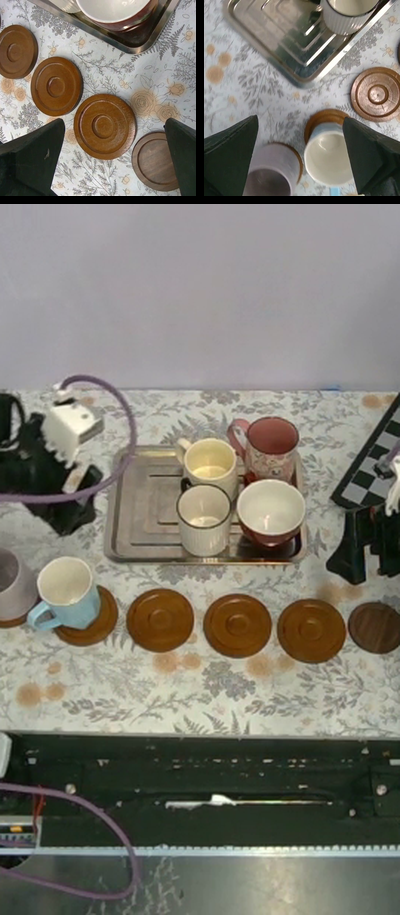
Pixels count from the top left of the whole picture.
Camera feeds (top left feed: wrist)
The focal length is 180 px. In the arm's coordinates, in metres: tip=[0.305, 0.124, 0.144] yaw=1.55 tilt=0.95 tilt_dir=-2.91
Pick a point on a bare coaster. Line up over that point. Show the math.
Bare coaster: at (105, 125)
Where the gripper would land: (144, 114)
Error right in the picture ≈ -0.064 m
Error up in the picture ≈ -0.020 m
Picture right, in the arm's axes = (cos(yaw), sin(yaw)) = (cos(1.55), sin(1.55)) = (0.021, 1.000)
Picture up, in the arm's axes = (-sin(yaw), cos(yaw)) = (-1.000, 0.021)
Move = error right × picture right + error up × picture up = -0.064 × (0.021, 1.000) + (-0.020) × (-1.000, 0.021) = (0.019, -0.064) m
Target = tip + move = (0.305, 0.124) + (0.019, -0.064) = (0.324, 0.060) m
Distance to move = √(0.019² + (-0.064)²) = 0.067 m
Lined up already (within 0.02 m)? 0.067 ≥ 0.02, so no
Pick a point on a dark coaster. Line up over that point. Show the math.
Dark coaster: at (153, 161)
Where the gripper would land: (144, 114)
Error right in the picture ≈ 0.014 m
Error up in the picture ≈ -0.072 m
Picture right, in the arm's axes = (cos(yaw), sin(yaw)) = (cos(1.55), sin(1.55)) = (0.021, 1.000)
Picture up, in the arm's axes = (-sin(yaw), cos(yaw)) = (-1.000, 0.021)
Move = error right × picture right + error up × picture up = 0.014 × (0.021, 1.000) + (-0.072) × (-1.000, 0.021) = (0.072, 0.012) m
Target = tip + move = (0.305, 0.124) + (0.072, 0.012) = (0.377, 0.136) m
Distance to move = √(0.072² + 0.012²) = 0.073 m
Lined up already (within 0.02 m)? 0.073 ≥ 0.02, so no
